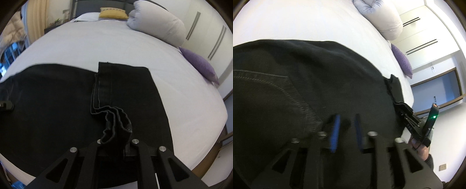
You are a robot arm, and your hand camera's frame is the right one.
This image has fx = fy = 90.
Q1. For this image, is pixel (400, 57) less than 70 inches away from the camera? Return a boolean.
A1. true

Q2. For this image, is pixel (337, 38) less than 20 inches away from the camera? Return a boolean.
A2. true

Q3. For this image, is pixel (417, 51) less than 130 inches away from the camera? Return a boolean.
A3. true

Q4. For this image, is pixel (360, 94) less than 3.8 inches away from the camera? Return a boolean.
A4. false

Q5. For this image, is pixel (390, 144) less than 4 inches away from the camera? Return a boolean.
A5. true

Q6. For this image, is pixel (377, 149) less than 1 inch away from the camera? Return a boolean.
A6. false

